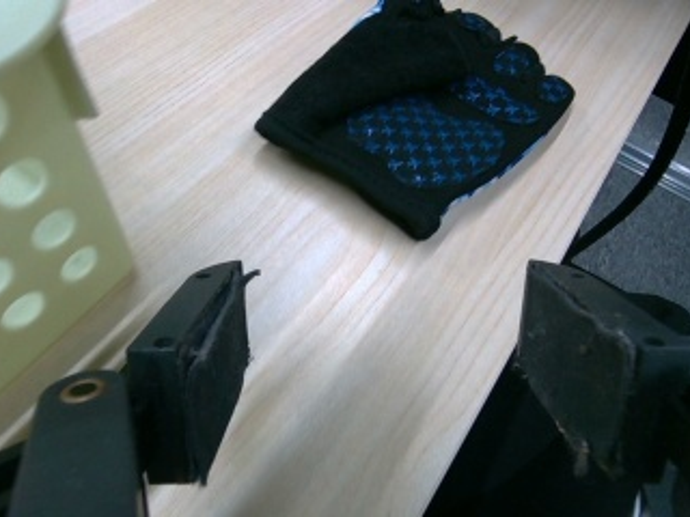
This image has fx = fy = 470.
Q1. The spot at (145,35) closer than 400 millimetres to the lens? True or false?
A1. true

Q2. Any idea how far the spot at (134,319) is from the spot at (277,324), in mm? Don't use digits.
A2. thirty-eight millimetres

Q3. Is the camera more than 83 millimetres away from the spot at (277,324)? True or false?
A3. true

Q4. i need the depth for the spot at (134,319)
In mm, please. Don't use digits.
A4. one hundred twenty-seven millimetres

